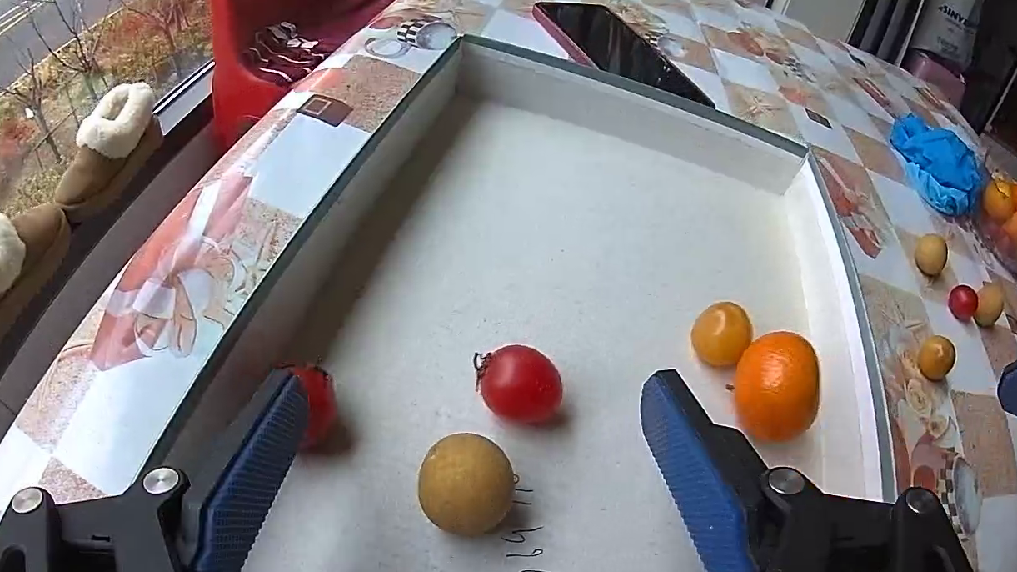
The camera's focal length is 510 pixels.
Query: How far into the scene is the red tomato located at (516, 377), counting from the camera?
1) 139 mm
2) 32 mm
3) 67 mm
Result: 1) 139 mm
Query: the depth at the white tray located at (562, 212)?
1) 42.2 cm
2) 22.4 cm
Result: 2) 22.4 cm
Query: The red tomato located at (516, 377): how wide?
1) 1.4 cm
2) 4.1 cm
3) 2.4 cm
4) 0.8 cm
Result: 3) 2.4 cm
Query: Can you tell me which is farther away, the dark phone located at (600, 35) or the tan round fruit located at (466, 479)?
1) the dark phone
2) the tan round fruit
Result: 1) the dark phone
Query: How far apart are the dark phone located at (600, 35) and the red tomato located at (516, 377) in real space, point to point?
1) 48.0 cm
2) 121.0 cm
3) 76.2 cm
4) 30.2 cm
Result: 4) 30.2 cm
